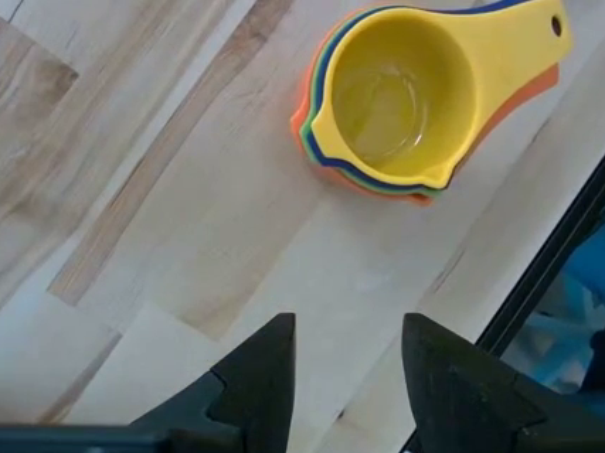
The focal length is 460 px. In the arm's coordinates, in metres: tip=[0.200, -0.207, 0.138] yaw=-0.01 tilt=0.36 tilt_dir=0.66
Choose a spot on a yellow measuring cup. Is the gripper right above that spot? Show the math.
Yellow measuring cup: at (431, 70)
Spot straight below the gripper: (256, 257)
Error right in the picture ≈ 0.073 m
Error up in the picture ≈ 0.091 m
Picture right, in the arm's axes = (cos(yaw), sin(yaw)) = (cos(-0.01), sin(-0.01)) = (1.000, -0.010)
Picture up, in the arm's axes = (-sin(yaw), cos(yaw)) = (0.010, 1.000)
Move = error right × picture right + error up × picture up = 0.073 × (1.000, -0.010) + 0.091 × (0.010, 1.000) = (0.074, 0.090) m
Target = tip + move = (0.200, -0.207) + (0.074, 0.090) = (0.274, -0.117) m
Length of the move = √(0.074² + 0.090²) = 0.117 m
Lined up (within 0.02 m)? 0.117 ≥ 0.02, so no
